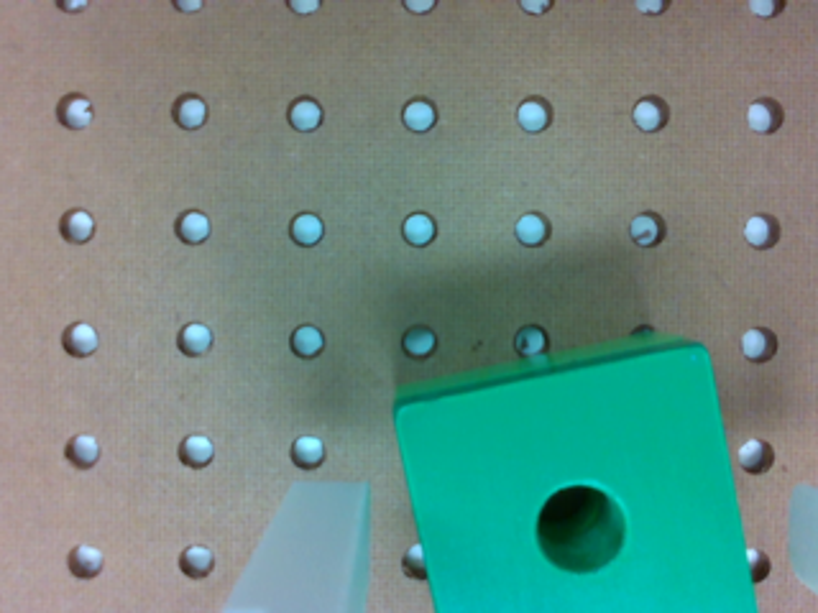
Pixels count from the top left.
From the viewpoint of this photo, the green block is 15 cm away.
